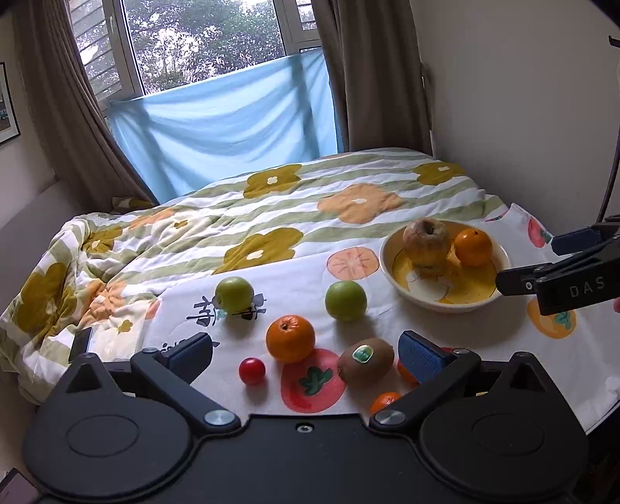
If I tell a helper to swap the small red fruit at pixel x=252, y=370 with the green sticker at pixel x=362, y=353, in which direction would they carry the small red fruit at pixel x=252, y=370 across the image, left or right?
Right.
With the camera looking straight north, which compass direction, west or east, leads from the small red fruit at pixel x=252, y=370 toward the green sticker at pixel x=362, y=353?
East.
